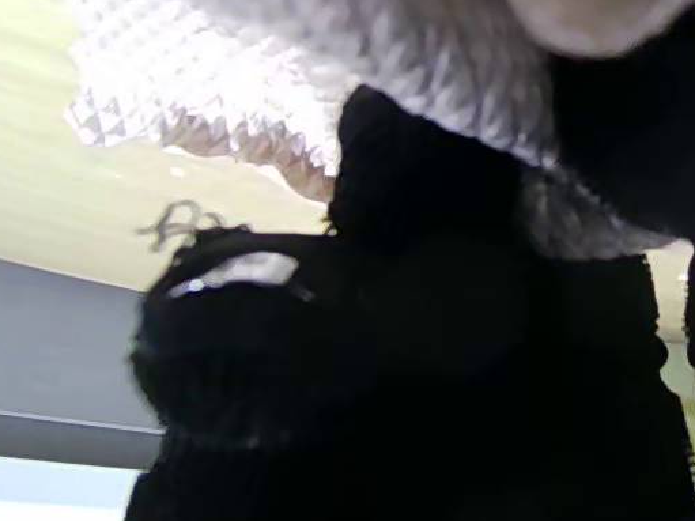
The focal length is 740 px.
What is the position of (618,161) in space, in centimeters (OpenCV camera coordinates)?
(2.9, -1.1, 7.7)

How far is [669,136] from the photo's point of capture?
7.0cm

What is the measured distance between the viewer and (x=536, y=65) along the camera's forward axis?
8.2 cm

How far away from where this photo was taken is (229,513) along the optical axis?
8.5 centimetres

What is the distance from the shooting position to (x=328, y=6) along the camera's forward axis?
0.07 metres

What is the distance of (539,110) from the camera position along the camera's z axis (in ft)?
0.27

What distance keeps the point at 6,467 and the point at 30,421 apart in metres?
0.03

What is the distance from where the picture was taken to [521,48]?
81mm

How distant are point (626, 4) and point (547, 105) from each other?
1.5cm

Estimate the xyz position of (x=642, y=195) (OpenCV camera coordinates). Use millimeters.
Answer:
(31, -7, 74)

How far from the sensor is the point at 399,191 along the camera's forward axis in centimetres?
9.1

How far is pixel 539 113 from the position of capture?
0.08 m

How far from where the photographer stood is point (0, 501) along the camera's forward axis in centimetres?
54.4

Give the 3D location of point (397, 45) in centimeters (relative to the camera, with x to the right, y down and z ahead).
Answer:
(0.5, -2.1, 7.3)
